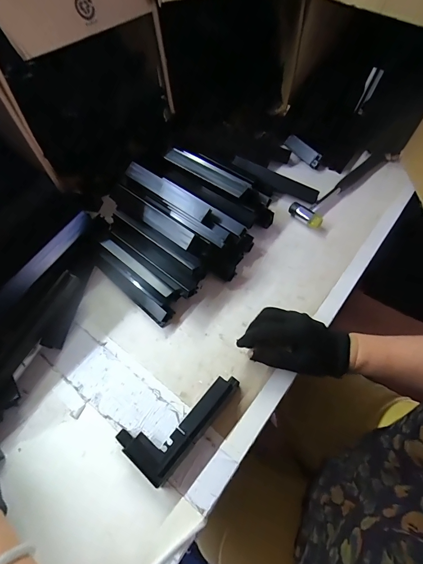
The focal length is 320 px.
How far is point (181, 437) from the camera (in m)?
0.394
